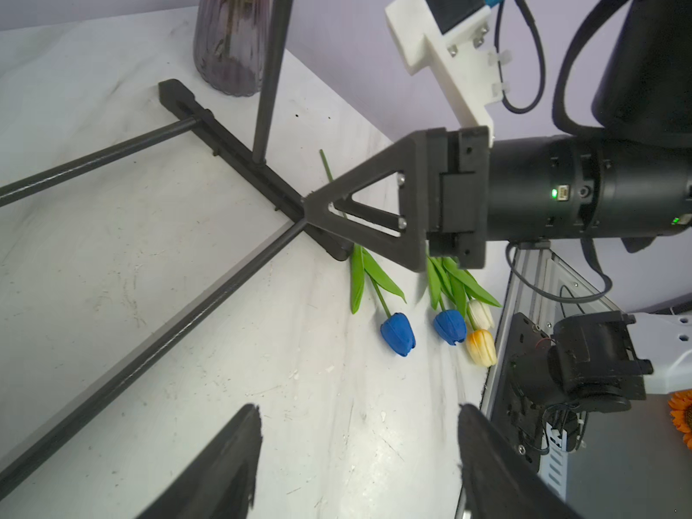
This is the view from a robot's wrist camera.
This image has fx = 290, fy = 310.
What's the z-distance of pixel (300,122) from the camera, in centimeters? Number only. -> 48.2
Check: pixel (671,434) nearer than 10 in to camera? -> No.
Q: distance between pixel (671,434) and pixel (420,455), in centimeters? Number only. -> 50.3
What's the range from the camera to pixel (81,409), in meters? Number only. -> 0.224
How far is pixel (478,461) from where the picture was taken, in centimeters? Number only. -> 8.0
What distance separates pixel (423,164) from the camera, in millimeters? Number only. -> 138
